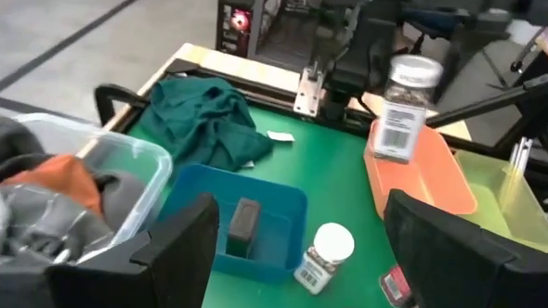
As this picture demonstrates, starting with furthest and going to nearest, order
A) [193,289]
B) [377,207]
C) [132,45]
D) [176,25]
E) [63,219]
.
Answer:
[176,25] > [132,45] > [377,207] > [63,219] > [193,289]

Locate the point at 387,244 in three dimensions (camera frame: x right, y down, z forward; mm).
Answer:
(182, 145, 481)

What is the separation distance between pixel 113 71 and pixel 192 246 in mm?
2320

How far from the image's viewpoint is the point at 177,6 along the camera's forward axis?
2945 millimetres

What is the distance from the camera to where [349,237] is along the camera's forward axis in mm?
352

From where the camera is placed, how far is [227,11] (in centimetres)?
209.8

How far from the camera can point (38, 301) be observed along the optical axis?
0.04 meters

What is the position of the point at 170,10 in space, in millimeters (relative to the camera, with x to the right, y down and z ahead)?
(-985, -1365, 2837)

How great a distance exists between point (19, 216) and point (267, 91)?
52.1 centimetres

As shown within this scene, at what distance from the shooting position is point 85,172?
0.31m

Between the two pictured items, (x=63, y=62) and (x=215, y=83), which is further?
(x=63, y=62)

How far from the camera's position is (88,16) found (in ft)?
8.23

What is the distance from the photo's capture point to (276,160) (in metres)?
0.56

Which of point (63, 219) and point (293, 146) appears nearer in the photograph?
point (63, 219)

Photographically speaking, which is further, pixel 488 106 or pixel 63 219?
pixel 488 106

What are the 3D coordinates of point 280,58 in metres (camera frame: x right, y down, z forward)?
(0.046, -0.723, 2.284)

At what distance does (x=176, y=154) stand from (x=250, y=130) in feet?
0.46

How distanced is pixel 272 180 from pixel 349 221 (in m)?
0.15

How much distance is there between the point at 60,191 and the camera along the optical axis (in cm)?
28.8

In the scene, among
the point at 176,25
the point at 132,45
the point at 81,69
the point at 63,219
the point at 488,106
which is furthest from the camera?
the point at 176,25

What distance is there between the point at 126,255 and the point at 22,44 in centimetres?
277.9

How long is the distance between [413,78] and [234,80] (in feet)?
1.60

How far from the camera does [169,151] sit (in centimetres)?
52.2
